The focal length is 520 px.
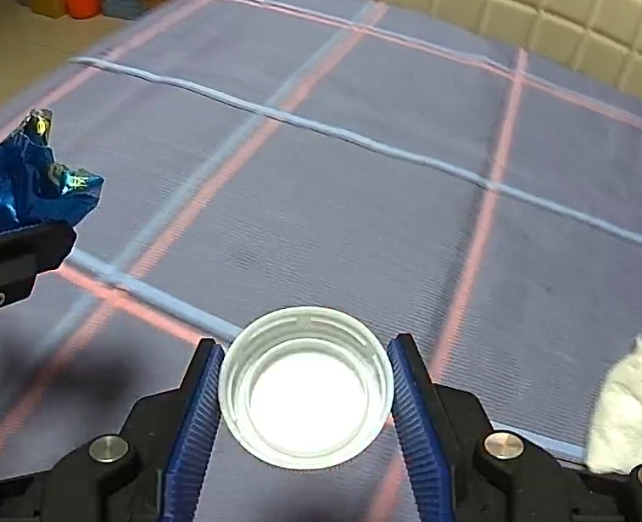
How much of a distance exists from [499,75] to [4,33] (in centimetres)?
245.0

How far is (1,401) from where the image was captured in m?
0.19

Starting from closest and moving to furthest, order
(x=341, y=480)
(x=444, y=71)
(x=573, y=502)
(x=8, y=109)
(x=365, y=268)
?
1. (x=573, y=502)
2. (x=341, y=480)
3. (x=365, y=268)
4. (x=8, y=109)
5. (x=444, y=71)

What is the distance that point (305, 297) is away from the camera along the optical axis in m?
0.25

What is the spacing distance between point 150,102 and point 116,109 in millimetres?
25

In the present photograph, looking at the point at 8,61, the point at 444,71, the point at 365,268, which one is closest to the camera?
the point at 365,268

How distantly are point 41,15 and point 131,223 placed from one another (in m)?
2.52

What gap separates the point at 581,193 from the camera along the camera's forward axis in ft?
1.06

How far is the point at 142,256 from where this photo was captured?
253 mm

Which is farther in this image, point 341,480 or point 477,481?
point 341,480

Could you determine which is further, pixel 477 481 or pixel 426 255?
pixel 426 255

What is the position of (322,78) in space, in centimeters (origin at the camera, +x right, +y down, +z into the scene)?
(0.2, -13.8, 37.9)

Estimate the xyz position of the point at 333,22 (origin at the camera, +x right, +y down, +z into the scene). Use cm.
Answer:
(1.3, -22.0, 44.8)

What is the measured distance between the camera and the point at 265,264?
25.8 centimetres

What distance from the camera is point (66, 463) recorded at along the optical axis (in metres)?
0.07

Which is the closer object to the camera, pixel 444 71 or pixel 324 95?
pixel 324 95

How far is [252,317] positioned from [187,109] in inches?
6.76

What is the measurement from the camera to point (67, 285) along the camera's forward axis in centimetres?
23.6

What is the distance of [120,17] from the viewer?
81.90 inches

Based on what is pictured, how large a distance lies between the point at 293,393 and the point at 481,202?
221mm

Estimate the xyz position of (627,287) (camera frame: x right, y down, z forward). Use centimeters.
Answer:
(18.1, 1.9, 27.1)

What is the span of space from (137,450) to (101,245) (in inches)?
7.82

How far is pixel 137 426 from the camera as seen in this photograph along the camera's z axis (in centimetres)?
8.7
